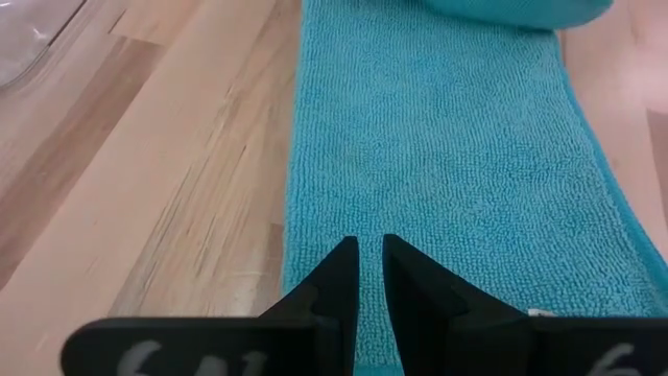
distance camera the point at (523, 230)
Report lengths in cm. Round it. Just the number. 14
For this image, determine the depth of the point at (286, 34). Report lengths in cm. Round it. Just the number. 19
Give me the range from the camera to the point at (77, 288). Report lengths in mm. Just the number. 128
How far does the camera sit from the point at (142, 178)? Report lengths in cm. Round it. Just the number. 15
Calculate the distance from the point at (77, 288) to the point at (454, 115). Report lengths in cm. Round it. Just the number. 18
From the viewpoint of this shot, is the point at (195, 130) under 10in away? Yes
